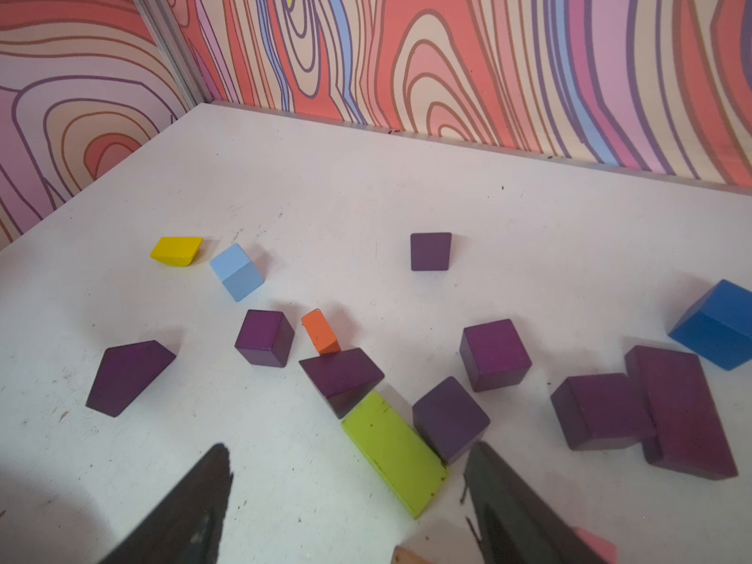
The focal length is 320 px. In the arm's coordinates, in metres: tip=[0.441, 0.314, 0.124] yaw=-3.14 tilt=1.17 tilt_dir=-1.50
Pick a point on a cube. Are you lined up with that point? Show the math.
Cube: pixel (451, 421)
Spot straight below the gripper: (380, 512)
Offset right in the image: about 0.043 m
Offset up in the image: about 0.035 m
Image right, in the arm's axes = (cos(yaw), sin(yaw)) = (cos(-3.14), sin(-3.14)) = (-1.000, -0.002)
Image up, in the arm's axes = (-sin(yaw), cos(yaw)) = (0.002, -1.000)
Move = offset right * image right + offset up * image up = 0.043 * (-1.000, -0.002) + 0.035 * (0.002, -1.000) = (-0.043, -0.035) m
Target = tip + move = (0.441, 0.314) + (-0.043, -0.035) = (0.398, 0.279) m
Distance to move = sqrt((-0.043)^2 + (-0.035)^2) = 0.055 m
Lined up (within 0.02 m)? 0.055 >= 0.02, so no
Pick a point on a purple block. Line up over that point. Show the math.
Purple block: pixel (689, 445)
Spot straight below the gripper: (380, 512)
Offset right in the image: about 0.158 m
Offset up in the image: about 0.023 m
Image right, in the arm's axes = (cos(yaw), sin(yaw)) = (cos(-3.14), sin(-3.14)) = (-1.000, -0.002)
Image up, in the arm's axes = (-sin(yaw), cos(yaw)) = (0.002, -1.000)
Move = offset right * image right + offset up * image up = 0.158 * (-1.000, -0.002) + 0.023 * (0.002, -1.000) = (-0.158, -0.023) m
Target = tip + move = (0.441, 0.314) + (-0.158, -0.023) = (0.283, 0.291) m
Distance to move = sqrt((-0.158)^2 + (-0.023)^2) = 0.160 m
Lined up already (within 0.02 m)? 0.160 >= 0.02, so no
